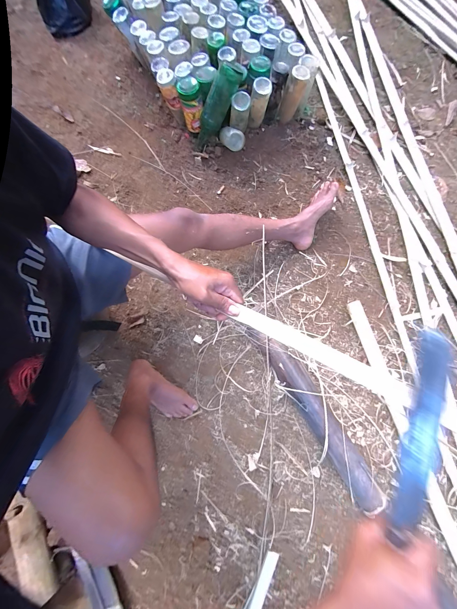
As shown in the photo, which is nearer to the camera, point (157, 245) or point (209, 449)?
point (157, 245)

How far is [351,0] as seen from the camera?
982mm

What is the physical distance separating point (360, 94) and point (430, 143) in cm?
34.2

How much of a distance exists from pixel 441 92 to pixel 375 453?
4.589 feet

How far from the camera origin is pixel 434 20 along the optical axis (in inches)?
38.90

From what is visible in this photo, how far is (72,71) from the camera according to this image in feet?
3.25

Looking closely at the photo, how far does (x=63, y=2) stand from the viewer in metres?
0.94

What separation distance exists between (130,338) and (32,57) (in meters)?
1.29

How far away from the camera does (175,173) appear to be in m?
0.90

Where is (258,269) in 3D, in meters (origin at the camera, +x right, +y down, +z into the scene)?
(0.105, -0.127, 0.871)

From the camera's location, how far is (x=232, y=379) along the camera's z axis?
83.5cm

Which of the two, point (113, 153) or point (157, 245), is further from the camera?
point (113, 153)

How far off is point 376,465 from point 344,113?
47.09 inches

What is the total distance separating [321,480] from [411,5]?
197.3cm

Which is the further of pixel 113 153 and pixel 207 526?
pixel 113 153

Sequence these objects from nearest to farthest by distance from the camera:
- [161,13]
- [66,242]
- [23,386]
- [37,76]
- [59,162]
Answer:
[23,386], [59,162], [66,242], [161,13], [37,76]

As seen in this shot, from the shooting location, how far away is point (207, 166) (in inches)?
34.43

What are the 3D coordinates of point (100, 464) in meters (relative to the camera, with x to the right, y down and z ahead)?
(-0.196, 0.242, 0.435)

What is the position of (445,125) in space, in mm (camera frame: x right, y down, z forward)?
(865, -714, 911)

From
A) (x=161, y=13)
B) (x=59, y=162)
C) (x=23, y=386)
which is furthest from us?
(x=161, y=13)

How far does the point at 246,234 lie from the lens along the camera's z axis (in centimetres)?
73.6

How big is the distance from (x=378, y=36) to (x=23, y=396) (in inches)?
65.71

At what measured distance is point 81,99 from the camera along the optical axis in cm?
96.1
